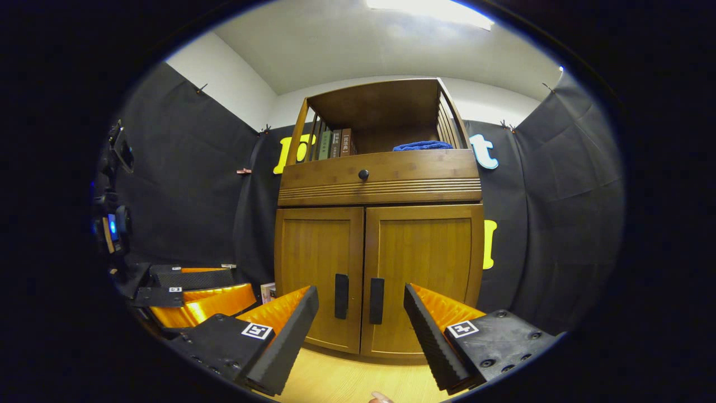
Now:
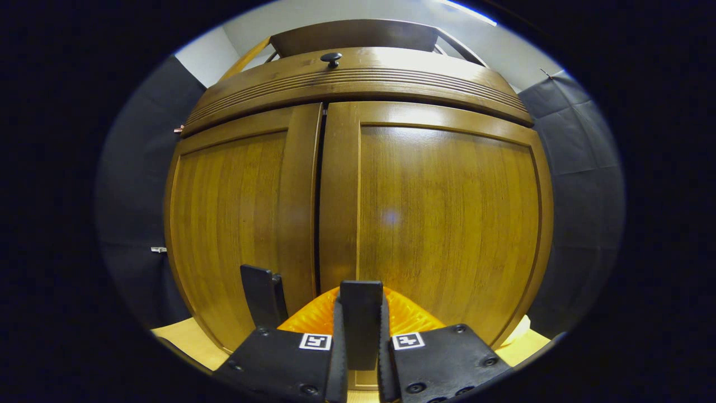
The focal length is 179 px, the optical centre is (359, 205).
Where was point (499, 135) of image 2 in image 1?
[451, 217]
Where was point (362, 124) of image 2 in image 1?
[381, 220]
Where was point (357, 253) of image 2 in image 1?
[378, 270]
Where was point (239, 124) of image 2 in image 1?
[324, 212]
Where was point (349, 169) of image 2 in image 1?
[376, 240]
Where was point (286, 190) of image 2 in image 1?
[352, 246]
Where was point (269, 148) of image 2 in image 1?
[343, 228]
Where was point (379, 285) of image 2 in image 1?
[383, 281]
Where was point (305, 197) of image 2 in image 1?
[360, 250]
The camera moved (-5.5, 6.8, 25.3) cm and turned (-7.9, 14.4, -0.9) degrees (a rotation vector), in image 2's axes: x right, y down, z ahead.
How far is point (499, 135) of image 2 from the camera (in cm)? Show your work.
Same point in image 1: (451, 217)
Lens distortion: too large to triangulate
Depth ~ 14.0 cm
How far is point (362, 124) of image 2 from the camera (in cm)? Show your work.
Same point in image 1: (381, 220)
Lens distortion: too large to triangulate
Depth ~ 15.0 cm
